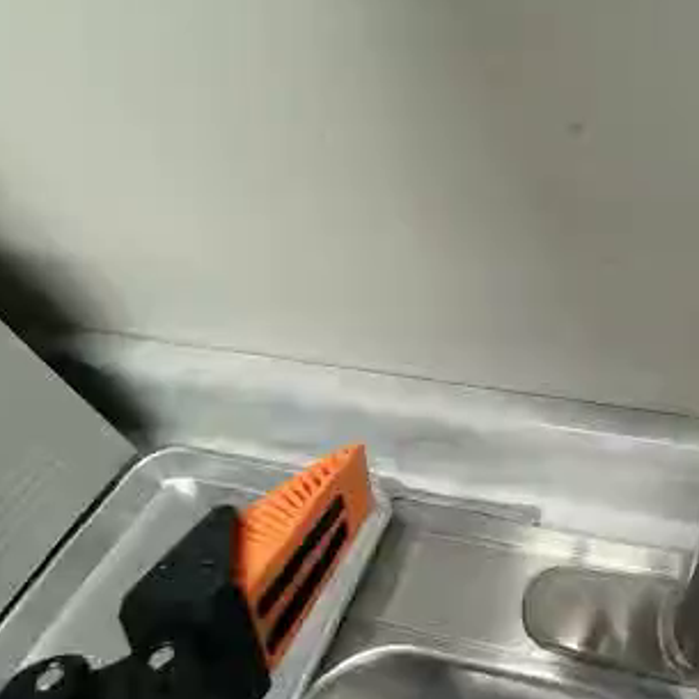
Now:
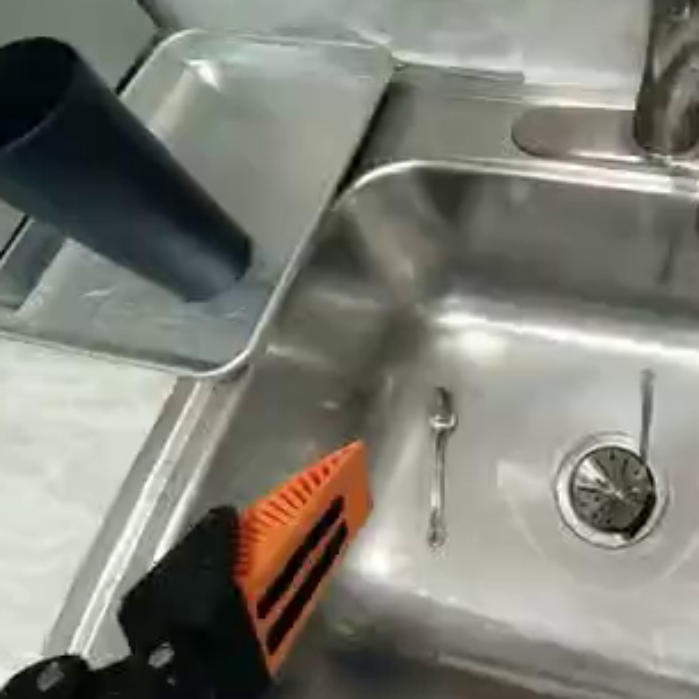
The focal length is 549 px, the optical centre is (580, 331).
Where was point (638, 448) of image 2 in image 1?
out of view
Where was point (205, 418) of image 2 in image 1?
out of view
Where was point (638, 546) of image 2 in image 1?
out of view
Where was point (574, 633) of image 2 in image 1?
out of view
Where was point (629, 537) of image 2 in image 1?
out of view
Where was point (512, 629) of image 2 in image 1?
out of view
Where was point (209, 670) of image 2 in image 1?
on the gripper
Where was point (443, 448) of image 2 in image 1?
out of view
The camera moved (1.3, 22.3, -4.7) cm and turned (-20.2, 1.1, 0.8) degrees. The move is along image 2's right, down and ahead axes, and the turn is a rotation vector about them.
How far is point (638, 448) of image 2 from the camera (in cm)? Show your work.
In image 1: out of view, so can't triangulate
Depth by eye ≈ 58.4 cm
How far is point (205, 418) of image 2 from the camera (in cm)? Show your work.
In image 1: out of view, so can't triangulate
Depth by eye ≈ 38.3 cm
